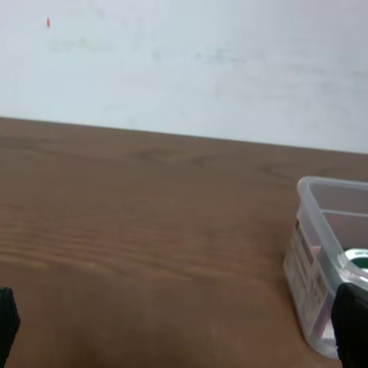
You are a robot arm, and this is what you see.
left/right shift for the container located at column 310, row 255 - right: 4.6 in
